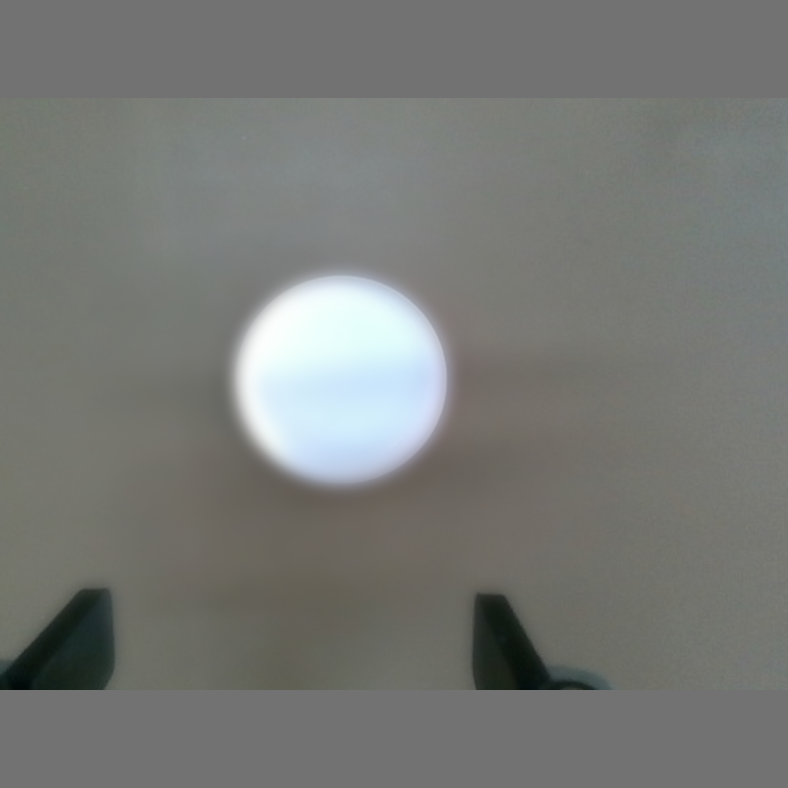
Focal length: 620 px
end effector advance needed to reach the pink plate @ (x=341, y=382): 0.394 m
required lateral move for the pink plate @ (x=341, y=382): right
